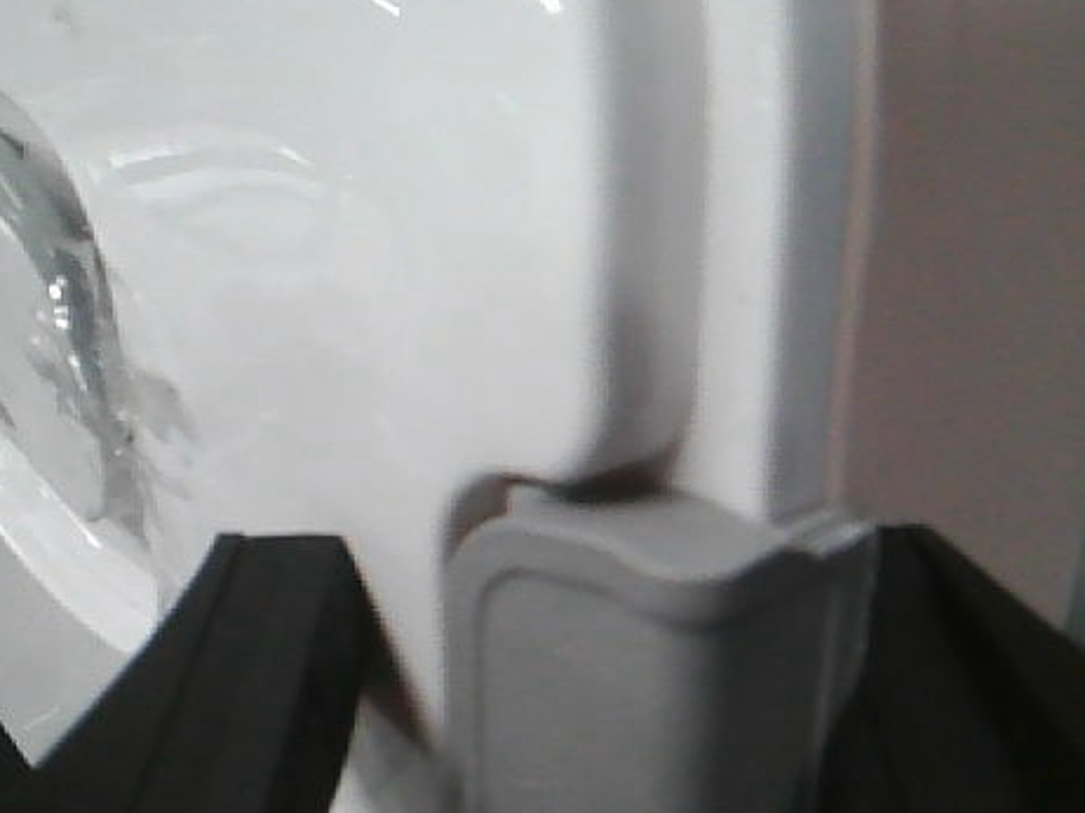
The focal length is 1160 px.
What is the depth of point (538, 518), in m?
0.088
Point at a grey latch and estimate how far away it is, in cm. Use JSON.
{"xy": [656, 652], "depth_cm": 8.1}
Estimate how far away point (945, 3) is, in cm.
8.2
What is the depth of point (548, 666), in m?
0.090
